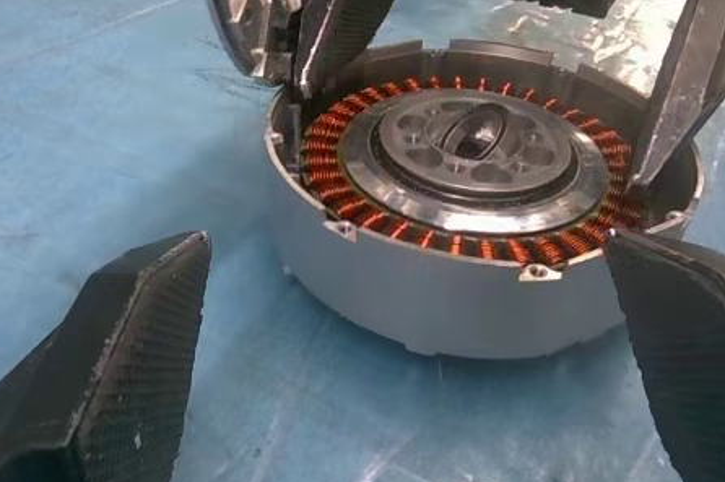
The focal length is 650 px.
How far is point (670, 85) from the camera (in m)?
0.125
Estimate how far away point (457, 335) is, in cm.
12.1
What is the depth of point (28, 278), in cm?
14.5
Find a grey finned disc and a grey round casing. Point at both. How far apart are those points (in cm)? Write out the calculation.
Grey finned disc: pixel (485, 163), depth: about 14.1 cm
Grey round casing: pixel (433, 301), depth: about 11.6 cm
Gap in the image plane: about 3.0 cm
Depth gap = 14.1 - 11.6 = 2.5 cm
Straight-line distance = sqrt(gap in the image plane^2 + depth gap^2) = sqrt(3.0^2 + 2.5^2) = 3.9 cm
